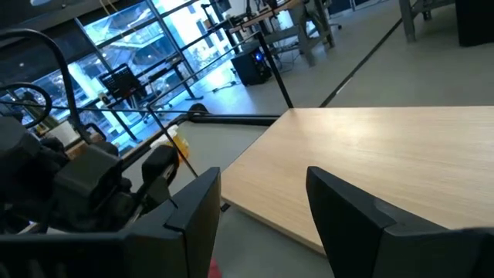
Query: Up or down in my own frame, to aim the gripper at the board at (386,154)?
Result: Move the gripper down.
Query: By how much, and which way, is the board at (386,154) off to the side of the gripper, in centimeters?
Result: Estimate: 11.2 cm to the right.
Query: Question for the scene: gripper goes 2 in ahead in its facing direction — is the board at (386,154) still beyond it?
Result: yes
